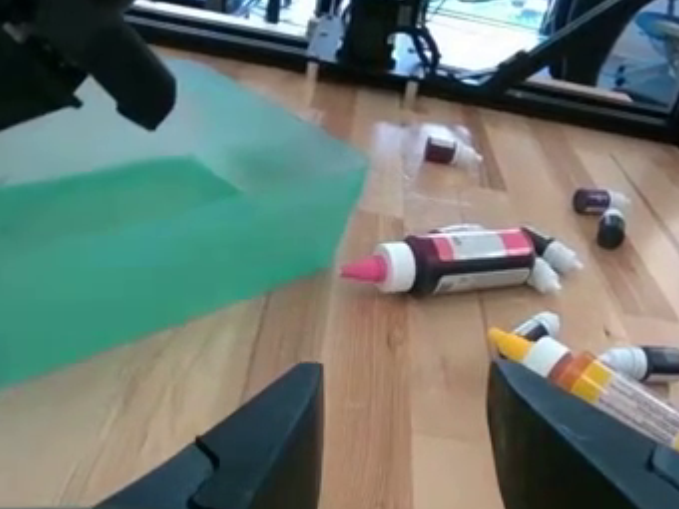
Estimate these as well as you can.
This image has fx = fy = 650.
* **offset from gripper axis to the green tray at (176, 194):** Left: 0.13 meters, down: 0.04 meters.
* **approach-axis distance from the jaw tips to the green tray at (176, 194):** 0.33 meters.
